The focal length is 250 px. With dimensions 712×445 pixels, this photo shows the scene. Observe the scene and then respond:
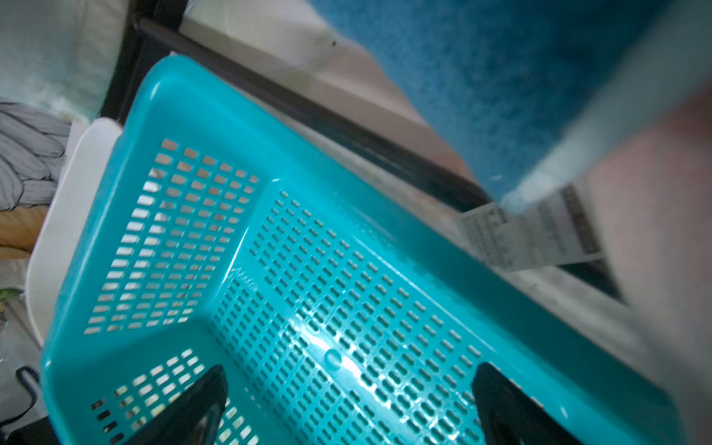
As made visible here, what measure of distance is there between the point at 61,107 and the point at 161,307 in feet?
0.806

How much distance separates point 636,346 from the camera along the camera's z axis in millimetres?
153

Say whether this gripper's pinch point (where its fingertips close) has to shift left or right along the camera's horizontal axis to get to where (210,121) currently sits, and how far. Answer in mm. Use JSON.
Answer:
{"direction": "left", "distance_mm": 97}

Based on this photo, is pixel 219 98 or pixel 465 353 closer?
pixel 219 98

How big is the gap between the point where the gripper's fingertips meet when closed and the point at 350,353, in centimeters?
13.0

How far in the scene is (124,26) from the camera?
27.4 cm

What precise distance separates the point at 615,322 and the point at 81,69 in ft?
1.697

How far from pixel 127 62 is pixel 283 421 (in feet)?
1.312

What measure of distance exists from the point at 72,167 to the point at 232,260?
19.2 cm

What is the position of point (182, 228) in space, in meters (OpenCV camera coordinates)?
(-0.141, -0.003, 0.209)

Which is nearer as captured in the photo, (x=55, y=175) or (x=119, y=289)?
(x=119, y=289)

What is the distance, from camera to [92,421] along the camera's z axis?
18.2 centimetres

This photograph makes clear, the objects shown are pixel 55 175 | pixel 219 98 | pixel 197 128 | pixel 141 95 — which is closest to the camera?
pixel 219 98

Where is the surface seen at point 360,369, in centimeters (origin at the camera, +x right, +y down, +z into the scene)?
(0.9, 10.8, 21.2)

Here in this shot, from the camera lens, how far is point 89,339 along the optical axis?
19.3 cm

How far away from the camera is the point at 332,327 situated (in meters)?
0.222

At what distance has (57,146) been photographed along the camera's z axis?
16.29 inches

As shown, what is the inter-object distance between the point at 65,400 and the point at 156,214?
14.3 cm

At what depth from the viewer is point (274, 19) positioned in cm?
24.5

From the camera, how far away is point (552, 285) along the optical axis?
16.8 cm

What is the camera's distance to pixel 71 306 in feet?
0.575

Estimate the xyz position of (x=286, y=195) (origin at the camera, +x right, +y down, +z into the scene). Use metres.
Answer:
(-0.061, -0.033, 0.241)

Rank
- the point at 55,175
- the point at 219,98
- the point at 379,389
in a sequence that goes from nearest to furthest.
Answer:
the point at 219,98 < the point at 379,389 < the point at 55,175

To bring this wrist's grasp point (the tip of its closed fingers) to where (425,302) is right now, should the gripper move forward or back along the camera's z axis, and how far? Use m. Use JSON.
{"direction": "forward", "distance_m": 0.096}

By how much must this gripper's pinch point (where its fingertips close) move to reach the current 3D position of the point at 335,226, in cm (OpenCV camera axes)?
(-1.3, -5.6, 12.6)

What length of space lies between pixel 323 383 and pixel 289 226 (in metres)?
0.138

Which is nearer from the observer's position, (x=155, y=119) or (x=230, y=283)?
(x=155, y=119)
